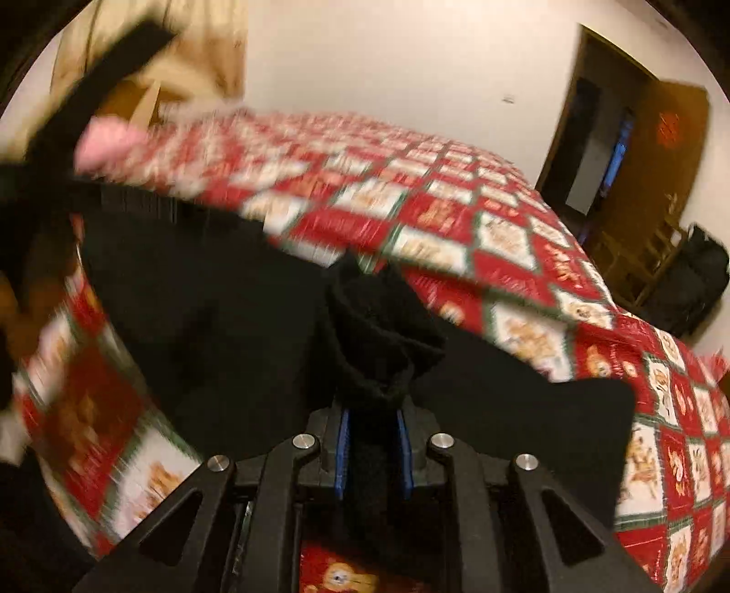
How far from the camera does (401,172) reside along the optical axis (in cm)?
49.1

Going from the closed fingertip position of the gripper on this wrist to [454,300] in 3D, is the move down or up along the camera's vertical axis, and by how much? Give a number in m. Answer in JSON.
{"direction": "up", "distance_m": 0.048}

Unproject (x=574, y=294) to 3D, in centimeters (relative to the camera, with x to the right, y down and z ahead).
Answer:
(25.2, -2.4, 27.4)

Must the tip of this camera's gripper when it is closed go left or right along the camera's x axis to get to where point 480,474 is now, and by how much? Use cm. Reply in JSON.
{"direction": "right", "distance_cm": 2.8}

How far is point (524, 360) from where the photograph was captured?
185mm

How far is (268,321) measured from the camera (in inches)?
6.47

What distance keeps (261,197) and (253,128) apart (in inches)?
30.83

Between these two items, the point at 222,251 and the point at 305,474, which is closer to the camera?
the point at 305,474

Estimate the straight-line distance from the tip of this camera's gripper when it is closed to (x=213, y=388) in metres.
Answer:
0.084

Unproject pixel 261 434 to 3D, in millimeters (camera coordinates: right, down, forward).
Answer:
(-50, 57, 118)

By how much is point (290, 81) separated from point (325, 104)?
15.42 inches

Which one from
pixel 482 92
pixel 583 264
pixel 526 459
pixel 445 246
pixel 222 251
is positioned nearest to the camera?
pixel 526 459

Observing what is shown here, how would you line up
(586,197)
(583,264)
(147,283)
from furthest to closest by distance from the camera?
1. (586,197)
2. (583,264)
3. (147,283)

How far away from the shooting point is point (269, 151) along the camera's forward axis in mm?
513

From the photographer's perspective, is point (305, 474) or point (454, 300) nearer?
point (305, 474)

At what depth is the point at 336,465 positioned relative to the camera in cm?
7.1

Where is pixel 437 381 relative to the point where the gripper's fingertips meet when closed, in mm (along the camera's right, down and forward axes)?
(39, 1, 24)

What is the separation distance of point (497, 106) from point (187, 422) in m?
2.435

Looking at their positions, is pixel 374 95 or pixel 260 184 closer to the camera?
pixel 260 184

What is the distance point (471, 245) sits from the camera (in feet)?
0.999

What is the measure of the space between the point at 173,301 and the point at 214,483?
0.496 ft

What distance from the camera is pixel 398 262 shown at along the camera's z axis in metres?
0.250

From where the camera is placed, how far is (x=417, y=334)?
5.18 inches

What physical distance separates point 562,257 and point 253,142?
0.765 meters

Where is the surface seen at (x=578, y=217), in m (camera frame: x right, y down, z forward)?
(3.071, -1.404, 3.060)

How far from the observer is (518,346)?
0.197 meters

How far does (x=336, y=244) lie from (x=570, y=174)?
416.3 cm
